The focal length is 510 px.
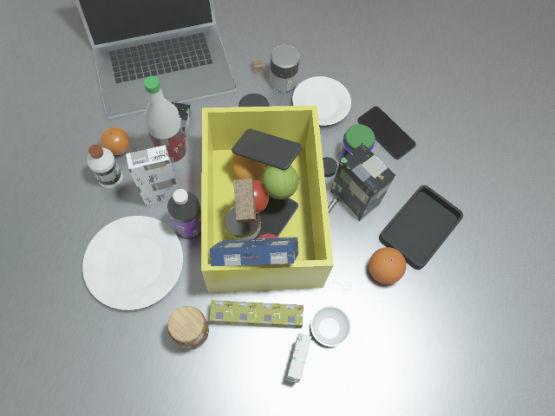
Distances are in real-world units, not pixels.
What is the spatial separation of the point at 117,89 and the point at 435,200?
868 mm

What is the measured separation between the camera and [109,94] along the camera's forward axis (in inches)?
52.80

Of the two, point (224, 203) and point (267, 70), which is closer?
point (224, 203)

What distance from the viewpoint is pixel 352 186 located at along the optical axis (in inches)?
45.32

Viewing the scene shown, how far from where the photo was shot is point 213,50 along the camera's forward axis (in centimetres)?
141.4

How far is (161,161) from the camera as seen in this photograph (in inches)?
42.08

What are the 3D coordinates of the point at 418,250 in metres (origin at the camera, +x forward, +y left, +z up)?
(1.209, -0.333, -0.102)

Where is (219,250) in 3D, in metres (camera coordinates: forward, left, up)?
(0.993, 0.112, -0.083)

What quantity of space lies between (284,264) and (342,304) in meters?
0.224

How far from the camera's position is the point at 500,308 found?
1.165m

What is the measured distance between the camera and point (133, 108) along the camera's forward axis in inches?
52.19

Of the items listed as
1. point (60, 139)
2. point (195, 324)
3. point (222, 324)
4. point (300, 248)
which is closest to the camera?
point (195, 324)

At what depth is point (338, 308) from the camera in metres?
1.116

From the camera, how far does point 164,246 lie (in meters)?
1.182

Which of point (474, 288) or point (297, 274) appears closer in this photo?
point (297, 274)

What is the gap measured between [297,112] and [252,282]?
0.396 meters

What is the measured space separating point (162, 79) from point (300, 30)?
42.2cm
